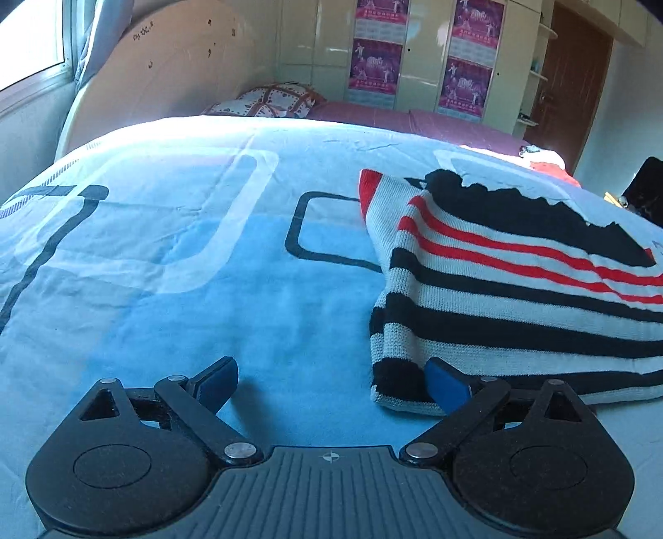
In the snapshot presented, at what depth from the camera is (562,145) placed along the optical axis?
8.275 feet

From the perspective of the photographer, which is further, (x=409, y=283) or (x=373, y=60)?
(x=373, y=60)

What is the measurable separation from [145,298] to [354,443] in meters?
0.157

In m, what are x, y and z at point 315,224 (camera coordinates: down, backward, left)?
(-0.052, -0.255, 0.014)

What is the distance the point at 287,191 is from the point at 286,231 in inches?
2.69

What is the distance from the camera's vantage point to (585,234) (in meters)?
0.303

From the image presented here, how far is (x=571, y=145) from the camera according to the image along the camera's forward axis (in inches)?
98.27

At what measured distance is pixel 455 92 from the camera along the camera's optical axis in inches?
81.71

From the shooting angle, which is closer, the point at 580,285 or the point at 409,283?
the point at 409,283

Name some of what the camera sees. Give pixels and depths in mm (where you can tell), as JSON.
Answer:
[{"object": "window", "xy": [29, 42]}, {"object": "curved headboard", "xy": [166, 75], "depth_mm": 853}, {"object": "blue bedspread", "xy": [174, 290], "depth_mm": 188}]

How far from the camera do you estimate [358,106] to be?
1813 mm

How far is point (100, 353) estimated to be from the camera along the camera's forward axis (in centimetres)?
14.4

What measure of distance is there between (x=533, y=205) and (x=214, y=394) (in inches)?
15.62

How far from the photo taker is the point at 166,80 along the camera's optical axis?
870 mm

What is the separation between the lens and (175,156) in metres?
0.342

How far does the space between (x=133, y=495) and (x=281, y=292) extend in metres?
0.157

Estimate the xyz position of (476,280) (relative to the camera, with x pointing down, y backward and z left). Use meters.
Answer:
(-0.005, -0.198, -0.100)

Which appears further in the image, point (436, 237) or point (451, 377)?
point (436, 237)
